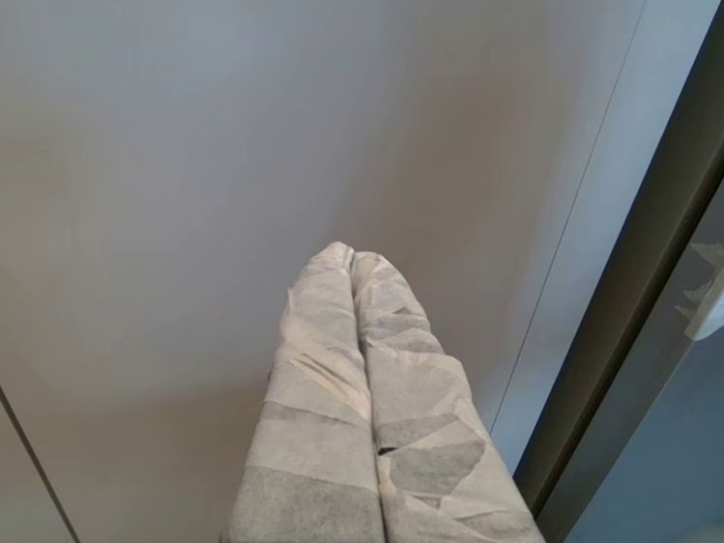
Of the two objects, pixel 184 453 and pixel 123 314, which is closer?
pixel 123 314

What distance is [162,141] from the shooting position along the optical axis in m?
0.351

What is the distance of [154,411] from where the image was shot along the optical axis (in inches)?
19.34

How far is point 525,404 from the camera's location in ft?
2.417

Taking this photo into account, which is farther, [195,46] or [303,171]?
[303,171]

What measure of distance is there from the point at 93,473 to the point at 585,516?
1.981ft

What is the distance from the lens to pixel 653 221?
0.600 metres

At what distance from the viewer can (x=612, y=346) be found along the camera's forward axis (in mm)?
682

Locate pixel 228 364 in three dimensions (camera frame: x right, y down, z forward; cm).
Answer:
(-10.7, 7.4, 49.0)

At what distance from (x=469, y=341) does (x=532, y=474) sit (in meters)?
0.357

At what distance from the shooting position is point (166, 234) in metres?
0.391

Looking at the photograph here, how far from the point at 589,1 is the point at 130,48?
0.917ft

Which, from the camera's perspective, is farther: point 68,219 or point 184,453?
point 184,453

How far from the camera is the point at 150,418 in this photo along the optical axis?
0.494 meters

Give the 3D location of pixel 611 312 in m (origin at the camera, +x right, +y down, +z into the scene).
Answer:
(0.252, 0.043, 0.672)

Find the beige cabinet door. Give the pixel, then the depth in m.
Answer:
(111, 193), 0.359 m

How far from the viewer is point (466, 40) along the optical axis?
39.3 centimetres

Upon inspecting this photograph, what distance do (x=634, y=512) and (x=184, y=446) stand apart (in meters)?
0.644
